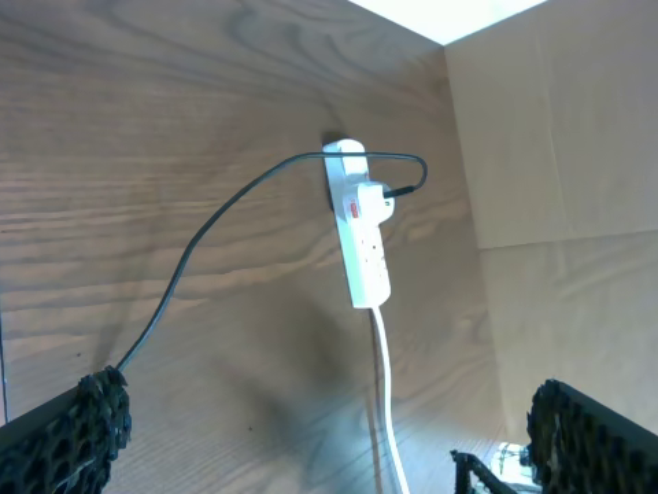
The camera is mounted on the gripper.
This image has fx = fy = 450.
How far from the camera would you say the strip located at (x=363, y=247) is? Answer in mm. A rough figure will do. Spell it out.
five hundred forty-four millimetres
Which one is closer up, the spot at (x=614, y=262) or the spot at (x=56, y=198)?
the spot at (x=56, y=198)
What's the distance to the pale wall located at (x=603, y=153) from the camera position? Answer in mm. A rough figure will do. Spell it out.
seven hundred thirty-two millimetres
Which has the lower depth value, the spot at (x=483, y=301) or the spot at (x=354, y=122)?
the spot at (x=354, y=122)
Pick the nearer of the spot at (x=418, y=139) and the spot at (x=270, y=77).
the spot at (x=270, y=77)
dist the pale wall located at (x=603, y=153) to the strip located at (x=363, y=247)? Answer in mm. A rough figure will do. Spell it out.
four hundred eighty-two millimetres
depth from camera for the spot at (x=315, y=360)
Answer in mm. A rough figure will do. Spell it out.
four hundred ninety-one millimetres
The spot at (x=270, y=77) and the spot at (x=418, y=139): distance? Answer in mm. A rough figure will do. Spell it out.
three hundred thirty-six millimetres
